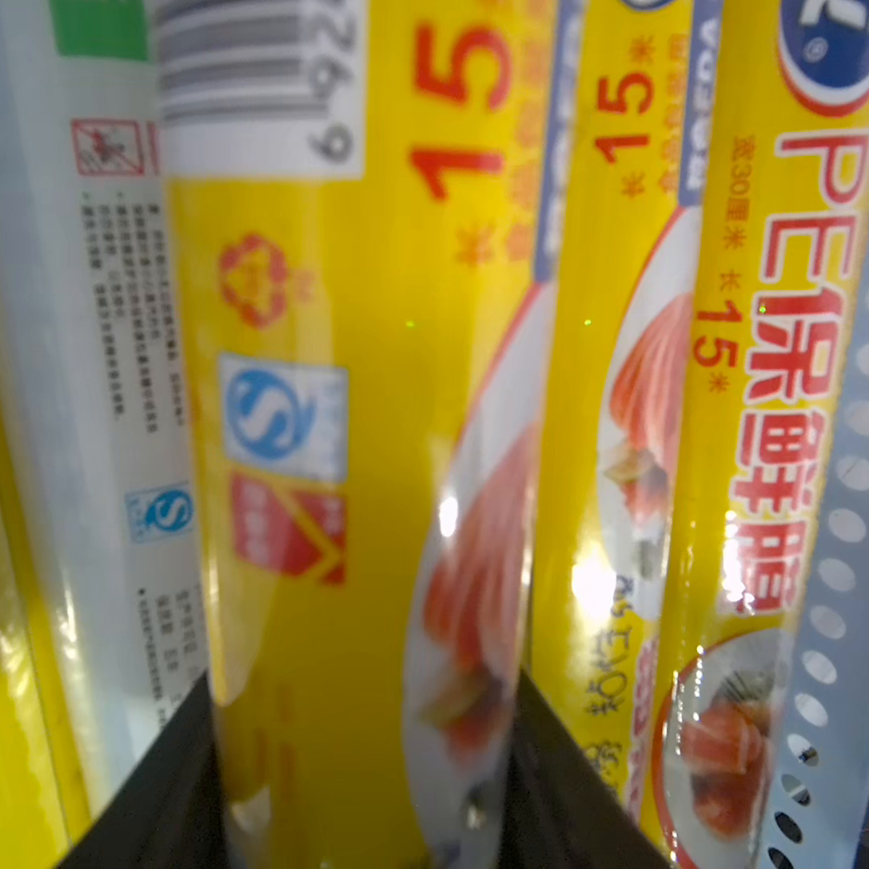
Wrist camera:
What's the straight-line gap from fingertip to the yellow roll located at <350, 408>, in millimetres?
About 64 mm straight-line.
